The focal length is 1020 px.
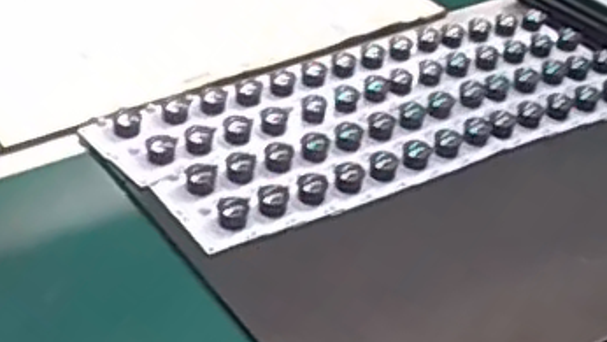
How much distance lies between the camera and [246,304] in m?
0.64

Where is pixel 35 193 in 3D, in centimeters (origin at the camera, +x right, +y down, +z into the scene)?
(-18.8, 1.6, 71.0)

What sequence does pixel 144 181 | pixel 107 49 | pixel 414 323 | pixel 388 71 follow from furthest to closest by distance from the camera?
pixel 107 49
pixel 388 71
pixel 144 181
pixel 414 323

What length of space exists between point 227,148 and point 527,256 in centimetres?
23.0

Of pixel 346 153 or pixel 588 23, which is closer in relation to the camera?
pixel 346 153

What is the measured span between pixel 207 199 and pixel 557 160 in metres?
0.29

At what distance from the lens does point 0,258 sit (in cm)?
67.2

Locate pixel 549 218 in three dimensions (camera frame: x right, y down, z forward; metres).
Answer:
(0.184, 0.036, 0.767)

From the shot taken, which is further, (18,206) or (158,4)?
(158,4)

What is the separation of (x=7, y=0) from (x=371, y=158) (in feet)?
1.26

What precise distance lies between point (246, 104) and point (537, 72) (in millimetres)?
271

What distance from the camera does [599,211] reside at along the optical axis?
0.78m

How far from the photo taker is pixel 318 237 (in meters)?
0.71

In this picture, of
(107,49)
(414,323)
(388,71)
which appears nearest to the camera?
(414,323)

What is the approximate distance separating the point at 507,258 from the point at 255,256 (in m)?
0.18

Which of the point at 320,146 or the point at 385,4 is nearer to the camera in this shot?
the point at 320,146

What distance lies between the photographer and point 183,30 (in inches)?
40.09

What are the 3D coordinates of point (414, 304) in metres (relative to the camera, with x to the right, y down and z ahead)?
(0.073, 0.088, 0.668)

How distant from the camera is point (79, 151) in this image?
30.18 inches

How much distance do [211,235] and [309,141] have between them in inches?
4.96

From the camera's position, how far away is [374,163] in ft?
2.53

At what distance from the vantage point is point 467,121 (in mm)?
833

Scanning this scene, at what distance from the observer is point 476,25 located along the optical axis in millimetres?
966
